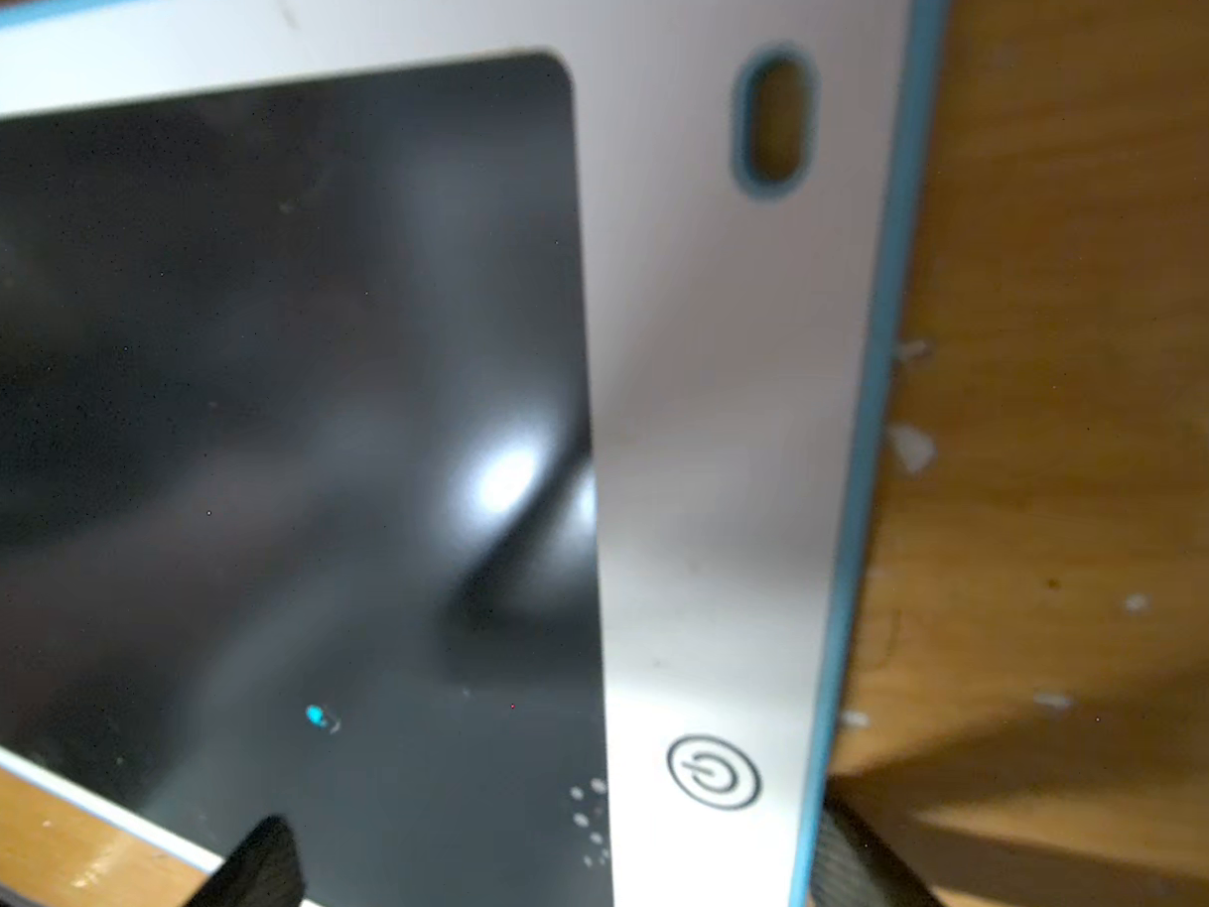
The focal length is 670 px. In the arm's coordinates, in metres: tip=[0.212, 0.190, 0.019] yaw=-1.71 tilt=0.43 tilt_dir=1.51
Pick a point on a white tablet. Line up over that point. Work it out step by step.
White tablet: pixel (283, 326)
Spot straight below the gripper: (561, 779)
Gap right in the image ≈ -0.039 m
Gap up in the image ≈ 0.064 m
Image right, in the arm's axes = (cos(yaw), sin(yaw)) = (cos(-1.71), sin(-1.71)) = (-0.139, -0.990)
Image up, in the arm's axes = (-sin(yaw), cos(yaw)) = (0.990, -0.139)
Move = gap right × image right + gap up × image up = -0.039 × (-0.139, -0.990) + 0.064 × (0.990, -0.139) = (0.069, 0.030) m
New position = tip + move = (0.212, 0.190) + (0.069, 0.030) = (0.281, 0.220) m
Length of the move = √(0.069² + 0.030²) = 0.075 m
Lined up already (within 0.02 m)? 0.075 ≥ 0.02, so no
